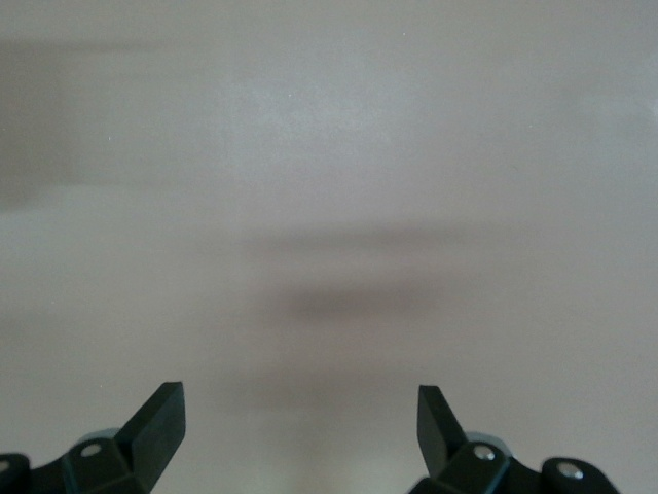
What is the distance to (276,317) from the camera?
55.6cm

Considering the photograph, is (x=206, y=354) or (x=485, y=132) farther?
(x=206, y=354)

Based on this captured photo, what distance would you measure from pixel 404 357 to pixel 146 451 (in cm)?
48.6

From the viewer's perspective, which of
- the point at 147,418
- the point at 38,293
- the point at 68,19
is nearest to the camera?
the point at 147,418

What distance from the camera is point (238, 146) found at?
510mm

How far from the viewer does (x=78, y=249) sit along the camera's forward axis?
537 millimetres

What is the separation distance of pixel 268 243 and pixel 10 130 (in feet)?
1.180

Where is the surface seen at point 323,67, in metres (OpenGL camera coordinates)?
(-0.010, 0.224, -0.491)

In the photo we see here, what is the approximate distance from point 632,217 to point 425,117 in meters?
0.311

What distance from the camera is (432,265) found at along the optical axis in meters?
0.541

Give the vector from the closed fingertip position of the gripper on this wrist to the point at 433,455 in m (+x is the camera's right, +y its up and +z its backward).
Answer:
(0.044, -0.009, 0.033)

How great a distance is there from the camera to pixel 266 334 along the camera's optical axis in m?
0.561

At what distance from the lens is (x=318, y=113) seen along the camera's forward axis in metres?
0.502

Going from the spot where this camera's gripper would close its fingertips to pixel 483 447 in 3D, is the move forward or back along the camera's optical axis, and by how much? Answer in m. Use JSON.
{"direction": "back", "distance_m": 0.059}

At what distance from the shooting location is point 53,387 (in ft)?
1.894

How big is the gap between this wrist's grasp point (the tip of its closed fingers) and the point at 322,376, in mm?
428

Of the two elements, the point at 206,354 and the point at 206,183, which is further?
the point at 206,354

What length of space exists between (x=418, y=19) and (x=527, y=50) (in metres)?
0.141

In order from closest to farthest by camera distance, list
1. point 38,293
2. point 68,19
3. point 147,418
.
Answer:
point 147,418, point 68,19, point 38,293

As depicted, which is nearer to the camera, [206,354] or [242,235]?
[242,235]

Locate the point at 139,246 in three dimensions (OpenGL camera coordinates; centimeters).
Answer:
(-26.0, 0.3, -53.6)

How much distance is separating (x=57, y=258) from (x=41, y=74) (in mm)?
236

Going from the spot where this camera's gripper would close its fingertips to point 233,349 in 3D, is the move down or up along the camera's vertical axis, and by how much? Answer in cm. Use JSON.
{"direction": "down", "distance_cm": 8.4}

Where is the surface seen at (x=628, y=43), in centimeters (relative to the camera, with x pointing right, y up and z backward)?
(36.4, 25.1, -48.4)

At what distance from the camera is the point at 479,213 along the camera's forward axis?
1.728ft

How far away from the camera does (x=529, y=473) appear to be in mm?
103

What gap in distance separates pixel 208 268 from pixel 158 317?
0.338 ft
